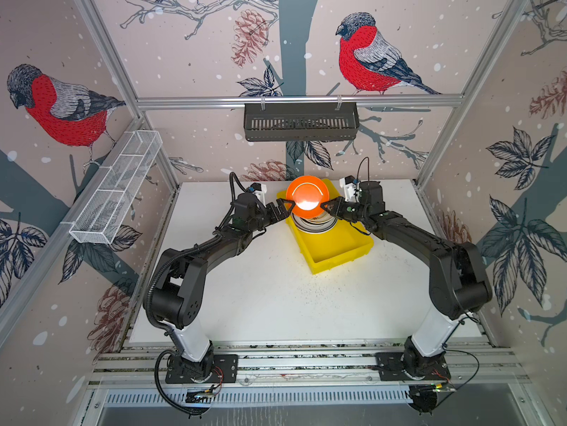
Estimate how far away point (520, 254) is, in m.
0.732
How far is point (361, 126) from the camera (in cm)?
107.6
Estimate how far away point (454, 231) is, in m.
1.037
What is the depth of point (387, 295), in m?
0.870
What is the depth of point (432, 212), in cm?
119.3
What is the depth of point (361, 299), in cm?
88.6
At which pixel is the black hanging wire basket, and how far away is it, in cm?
(264, 122), 97.1 cm
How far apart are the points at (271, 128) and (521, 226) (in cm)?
89.5
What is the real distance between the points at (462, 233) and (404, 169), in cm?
39.5
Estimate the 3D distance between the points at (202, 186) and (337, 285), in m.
0.775
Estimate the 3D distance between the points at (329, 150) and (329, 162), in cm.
6.4
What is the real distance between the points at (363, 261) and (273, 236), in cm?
36.2
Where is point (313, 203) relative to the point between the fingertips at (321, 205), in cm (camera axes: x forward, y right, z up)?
0.3, -2.9, 0.5
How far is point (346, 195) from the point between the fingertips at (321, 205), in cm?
10.7
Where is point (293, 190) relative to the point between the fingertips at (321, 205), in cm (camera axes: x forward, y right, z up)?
-0.2, -10.0, 5.4
